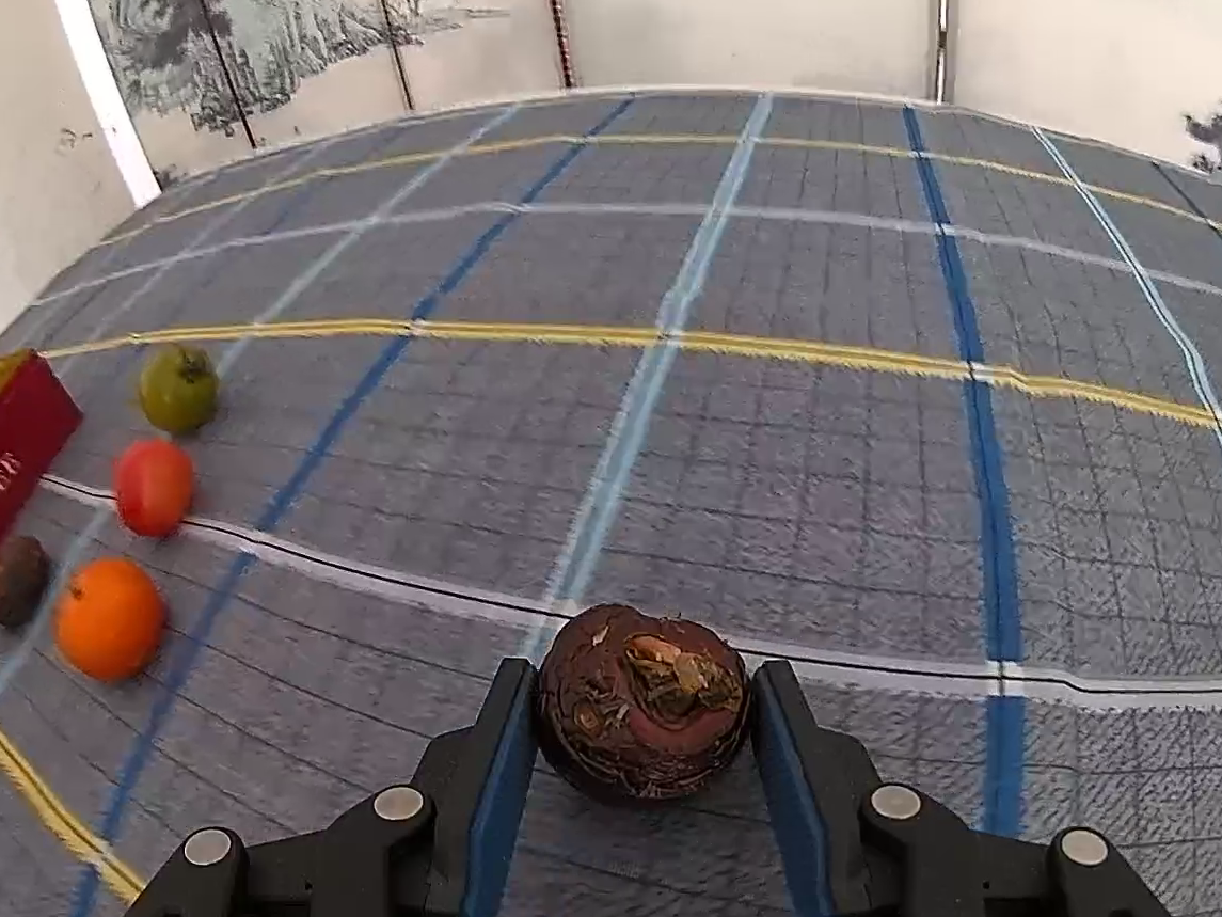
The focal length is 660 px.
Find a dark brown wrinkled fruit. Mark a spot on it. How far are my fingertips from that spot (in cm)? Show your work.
Where the fingertips would meet: at (646, 692), depth ≈ 12.9 cm
Dark brown wrinkled fruit: at (644, 701), depth ≈ 10.6 cm
Ahead = object depth - fingertip depth = 10.6 - 12.9 = -2.3 cm
Right of the fingertips ≈ -0.1 cm
Down from the fingertips ≈ -0.5 cm
Total distance = √(ahead² + right² + down²) = √((-2.3)² + (-0.1)² + (-0.5)²) = 2.4 cm
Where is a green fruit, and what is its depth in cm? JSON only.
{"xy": [180, 383], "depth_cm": 21.2}
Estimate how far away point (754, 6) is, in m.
0.628
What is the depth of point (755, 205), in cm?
28.4
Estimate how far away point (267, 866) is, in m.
0.066
